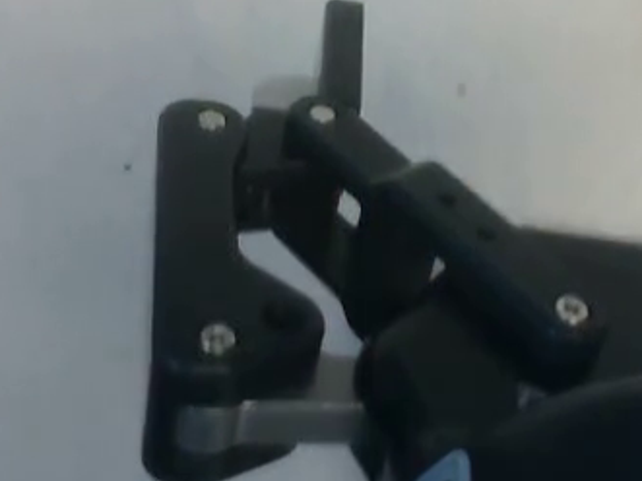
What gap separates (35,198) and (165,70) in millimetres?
66

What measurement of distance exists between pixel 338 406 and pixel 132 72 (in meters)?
0.251

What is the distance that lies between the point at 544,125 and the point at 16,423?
0.741 feet

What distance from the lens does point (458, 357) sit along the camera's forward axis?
141mm

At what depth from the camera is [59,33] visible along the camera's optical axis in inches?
14.80

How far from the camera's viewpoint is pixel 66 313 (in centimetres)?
42.8

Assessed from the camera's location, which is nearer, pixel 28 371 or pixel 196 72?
pixel 196 72

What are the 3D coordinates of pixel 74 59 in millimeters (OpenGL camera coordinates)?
(-77, 57, -380)

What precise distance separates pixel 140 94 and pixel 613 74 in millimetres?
152

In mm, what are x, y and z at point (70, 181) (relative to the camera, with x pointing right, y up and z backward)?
(-83, 20, -401)

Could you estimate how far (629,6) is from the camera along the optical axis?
0.361 meters

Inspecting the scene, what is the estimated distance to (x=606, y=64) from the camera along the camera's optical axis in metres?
0.371

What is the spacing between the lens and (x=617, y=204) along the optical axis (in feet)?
1.299

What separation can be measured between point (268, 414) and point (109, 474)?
331 mm

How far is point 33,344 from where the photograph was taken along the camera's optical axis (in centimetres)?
43.5

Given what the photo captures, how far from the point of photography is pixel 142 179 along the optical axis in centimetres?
40.0

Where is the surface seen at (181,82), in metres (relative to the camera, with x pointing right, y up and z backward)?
(-0.044, 0.051, -0.382)

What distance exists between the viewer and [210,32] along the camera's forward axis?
1.223 feet
